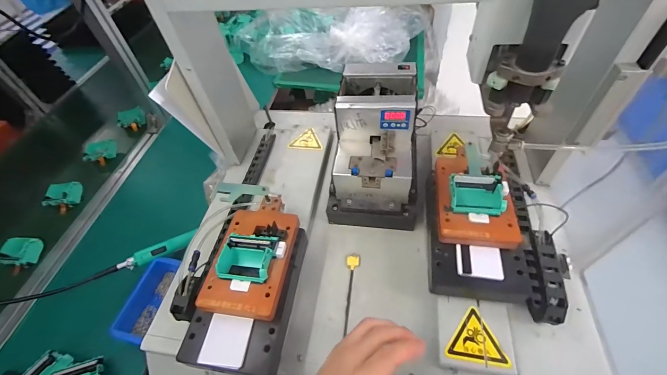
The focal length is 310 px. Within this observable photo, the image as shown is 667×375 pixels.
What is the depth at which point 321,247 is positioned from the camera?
0.525 m

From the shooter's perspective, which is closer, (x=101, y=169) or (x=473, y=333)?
(x=473, y=333)

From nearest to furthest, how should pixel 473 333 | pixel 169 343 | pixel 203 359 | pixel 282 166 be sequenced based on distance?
1. pixel 203 359
2. pixel 473 333
3. pixel 169 343
4. pixel 282 166

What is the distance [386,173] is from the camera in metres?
0.473

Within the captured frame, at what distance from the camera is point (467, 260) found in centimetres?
41.3

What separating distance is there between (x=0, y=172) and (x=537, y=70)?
4.381 ft

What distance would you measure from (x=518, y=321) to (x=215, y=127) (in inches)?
23.34

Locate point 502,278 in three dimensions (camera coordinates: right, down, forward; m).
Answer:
(0.216, 0.116, 0.398)

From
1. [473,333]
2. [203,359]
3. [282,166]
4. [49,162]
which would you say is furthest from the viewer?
[49,162]

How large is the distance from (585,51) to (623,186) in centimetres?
21.8

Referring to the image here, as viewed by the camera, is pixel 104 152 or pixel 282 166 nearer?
pixel 282 166

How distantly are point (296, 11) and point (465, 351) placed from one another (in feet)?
3.948

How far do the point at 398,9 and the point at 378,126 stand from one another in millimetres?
831

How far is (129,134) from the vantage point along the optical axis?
3.200 feet

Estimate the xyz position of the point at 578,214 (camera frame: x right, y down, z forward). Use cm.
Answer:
(43.3, 4.7, 54.9)

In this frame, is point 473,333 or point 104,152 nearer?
point 473,333

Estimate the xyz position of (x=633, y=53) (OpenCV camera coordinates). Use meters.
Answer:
(0.359, -0.161, 0.372)

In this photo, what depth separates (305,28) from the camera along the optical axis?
116.1 cm

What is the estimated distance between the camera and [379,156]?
0.493 meters

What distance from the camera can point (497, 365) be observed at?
14.88 inches

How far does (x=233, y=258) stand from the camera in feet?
1.425

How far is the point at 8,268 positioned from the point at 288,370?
69.8cm

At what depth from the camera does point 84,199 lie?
2.662 ft
